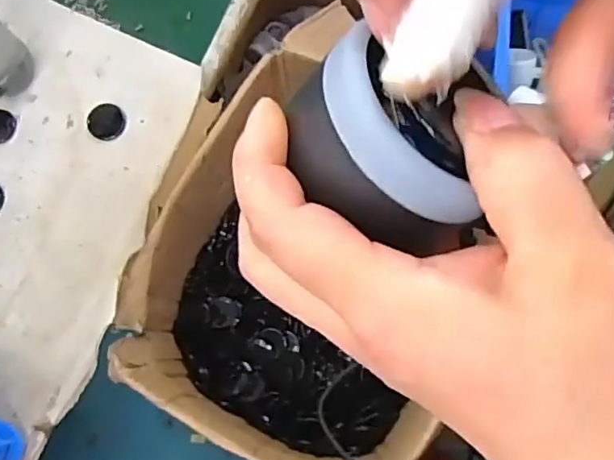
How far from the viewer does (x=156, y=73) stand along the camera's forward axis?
598 millimetres

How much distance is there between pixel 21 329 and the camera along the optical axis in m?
0.554

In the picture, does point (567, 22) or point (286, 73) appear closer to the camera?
point (567, 22)

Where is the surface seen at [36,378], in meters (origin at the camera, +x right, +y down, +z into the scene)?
(-0.250, 0.137, 0.543)

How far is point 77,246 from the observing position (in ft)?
1.876

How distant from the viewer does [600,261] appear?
0.124 m

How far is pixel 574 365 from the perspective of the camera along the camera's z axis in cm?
12.4

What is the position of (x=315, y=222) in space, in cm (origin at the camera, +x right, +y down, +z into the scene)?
(0.2, -0.2, 13.8)

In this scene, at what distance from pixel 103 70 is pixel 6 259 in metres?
0.215

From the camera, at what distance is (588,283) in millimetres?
124

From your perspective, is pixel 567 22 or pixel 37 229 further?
pixel 37 229

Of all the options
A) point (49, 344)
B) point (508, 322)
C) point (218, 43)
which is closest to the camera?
point (508, 322)

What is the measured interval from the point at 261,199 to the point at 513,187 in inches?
2.25

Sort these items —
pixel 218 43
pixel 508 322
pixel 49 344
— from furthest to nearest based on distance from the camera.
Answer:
pixel 218 43 > pixel 49 344 > pixel 508 322

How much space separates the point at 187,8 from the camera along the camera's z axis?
0.619 meters

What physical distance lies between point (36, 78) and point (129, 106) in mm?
109

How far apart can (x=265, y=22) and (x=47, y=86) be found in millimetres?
742

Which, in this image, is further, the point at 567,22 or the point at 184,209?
the point at 184,209

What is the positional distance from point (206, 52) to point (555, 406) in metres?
0.548

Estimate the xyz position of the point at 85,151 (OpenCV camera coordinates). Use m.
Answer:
(-0.221, -0.078, 0.581)

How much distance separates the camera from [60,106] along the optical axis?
598 mm

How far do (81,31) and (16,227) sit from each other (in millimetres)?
219

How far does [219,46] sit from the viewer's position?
60.8 cm
